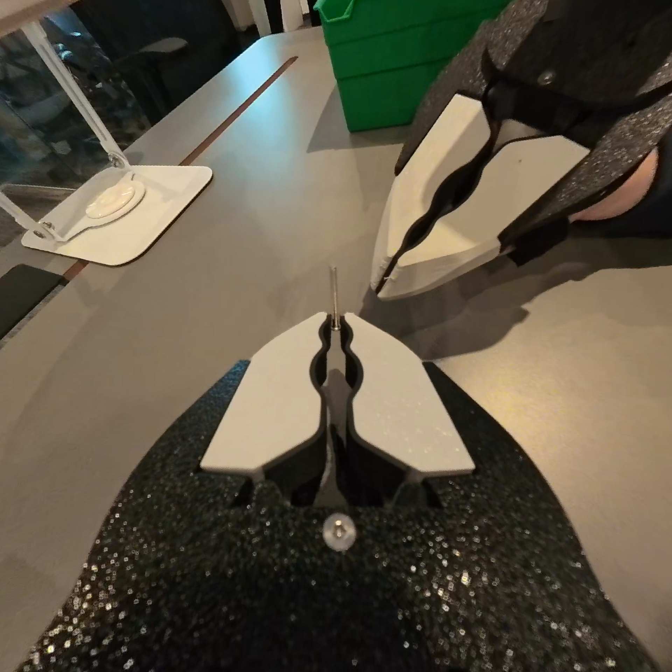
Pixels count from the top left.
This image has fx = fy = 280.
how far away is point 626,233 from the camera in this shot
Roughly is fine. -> Around 176 mm.
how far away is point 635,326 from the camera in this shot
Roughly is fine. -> Around 152 mm.
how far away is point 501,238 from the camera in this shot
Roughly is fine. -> Around 112 mm.
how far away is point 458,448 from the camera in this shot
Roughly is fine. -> Around 68 mm.
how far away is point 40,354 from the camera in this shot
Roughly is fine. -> Around 243 mm.
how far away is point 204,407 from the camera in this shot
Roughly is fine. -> Around 78 mm.
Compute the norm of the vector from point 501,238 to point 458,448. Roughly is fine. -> Around 87 mm.
